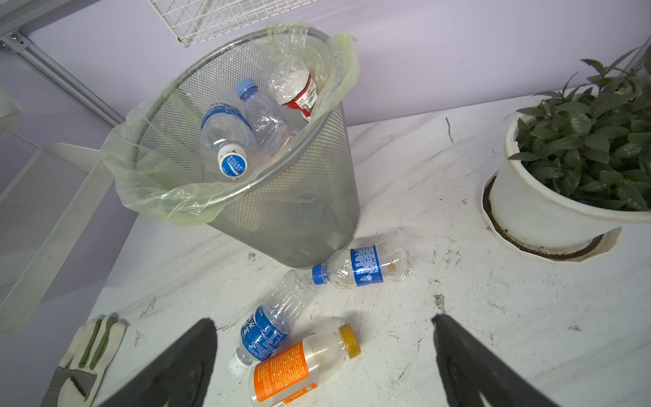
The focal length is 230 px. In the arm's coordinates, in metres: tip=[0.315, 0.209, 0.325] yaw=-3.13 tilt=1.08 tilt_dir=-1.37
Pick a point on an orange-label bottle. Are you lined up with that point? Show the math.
Orange-label bottle: pixel (292, 367)
Spot straight below the gripper: (387, 347)
Offset right in the image: about -0.124 m
Offset up in the image: about -0.021 m
Image right, in the arm's axes = (cos(yaw), sin(yaw)) = (cos(-3.13), sin(-3.13)) = (-1.000, -0.012)
Image up, in the arm's axes = (-sin(yaw), cos(yaw)) = (0.012, -1.000)
Move = offset right * image right + offset up * image up = -0.124 * (-1.000, -0.012) + (-0.021) * (0.012, -1.000) = (0.124, 0.022) m
Goal = tip + move = (0.315, 0.209) + (0.124, 0.022) = (0.439, 0.231) m
Length of the move = sqrt(0.124^2 + 0.022^2) = 0.126 m
Lined up (within 0.02 m)? 0.126 >= 0.02, so no
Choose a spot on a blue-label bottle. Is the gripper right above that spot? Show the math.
Blue-label bottle: pixel (365, 270)
Spot straight below the gripper: (387, 347)
Offset right in the image: about -0.013 m
Offset up in the image: about 0.093 m
Image right, in the arm's axes = (cos(yaw), sin(yaw)) = (cos(-3.13), sin(-3.13)) = (-1.000, -0.012)
Image up, in the arm's axes = (-sin(yaw), cos(yaw)) = (0.012, -1.000)
Move = offset right * image right + offset up * image up = -0.013 * (-1.000, -0.012) + 0.093 * (0.012, -1.000) = (0.014, -0.093) m
Goal = tip + move = (0.315, 0.209) + (0.014, -0.093) = (0.329, 0.116) m
Length of the move = sqrt(0.014^2 + (-0.093)^2) = 0.094 m
Lined up (within 0.02 m)? 0.094 >= 0.02, so no
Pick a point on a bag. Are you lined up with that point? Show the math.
Bag: pixel (148, 177)
Spot straight below the gripper: (387, 347)
Offset right in the image: about -0.203 m
Offset up in the image: about 0.143 m
Image right, in the arm's axes = (cos(yaw), sin(yaw)) = (cos(-3.13), sin(-3.13)) = (-1.000, -0.012)
Image up, in the arm's axes = (-sin(yaw), cos(yaw)) = (0.012, -1.000)
Move = offset right * image right + offset up * image up = -0.203 * (-1.000, -0.012) + 0.143 * (0.012, -1.000) = (0.205, -0.141) m
Goal = tip + move = (0.315, 0.209) + (0.205, -0.141) = (0.520, 0.068) m
Length of the move = sqrt(0.205^2 + (-0.141)^2) = 0.249 m
Lined up (within 0.02 m)? 0.249 >= 0.02, so no
